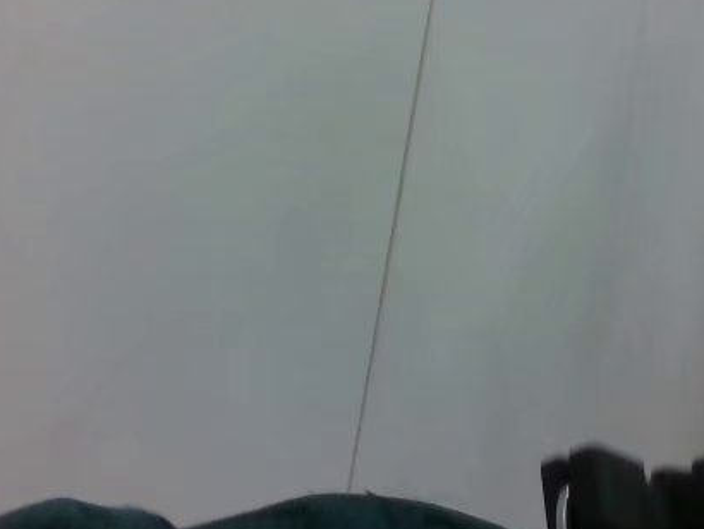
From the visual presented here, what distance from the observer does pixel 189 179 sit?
1.799 feet

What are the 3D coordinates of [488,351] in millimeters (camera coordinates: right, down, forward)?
(101, 64, 775)

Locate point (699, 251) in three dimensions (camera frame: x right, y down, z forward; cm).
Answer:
(36.0, -1.4, 108.3)

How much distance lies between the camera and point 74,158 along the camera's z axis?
494 mm

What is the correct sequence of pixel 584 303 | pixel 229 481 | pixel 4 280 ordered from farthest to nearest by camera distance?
pixel 584 303, pixel 229 481, pixel 4 280

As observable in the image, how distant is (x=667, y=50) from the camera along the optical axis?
1.009 meters

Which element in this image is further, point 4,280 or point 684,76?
point 684,76

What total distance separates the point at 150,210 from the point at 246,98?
0.302 ft

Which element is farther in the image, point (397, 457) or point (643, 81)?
point (643, 81)

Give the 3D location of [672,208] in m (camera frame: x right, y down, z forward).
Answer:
(0.314, -0.055, 1.025)

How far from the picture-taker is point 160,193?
0.534 meters

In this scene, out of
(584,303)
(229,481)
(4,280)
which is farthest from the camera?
(584,303)

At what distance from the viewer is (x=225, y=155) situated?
56.7 centimetres

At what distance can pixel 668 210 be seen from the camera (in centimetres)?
101.8

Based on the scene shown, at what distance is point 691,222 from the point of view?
106.1cm

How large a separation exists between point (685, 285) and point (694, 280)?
0.072 feet

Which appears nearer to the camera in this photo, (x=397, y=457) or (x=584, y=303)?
(x=397, y=457)

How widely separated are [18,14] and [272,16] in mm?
163

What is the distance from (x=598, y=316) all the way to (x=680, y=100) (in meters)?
0.270

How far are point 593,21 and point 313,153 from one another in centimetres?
38.2

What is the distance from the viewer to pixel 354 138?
0.650m

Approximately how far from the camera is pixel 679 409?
1.049 meters

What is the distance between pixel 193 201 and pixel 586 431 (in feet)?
1.580
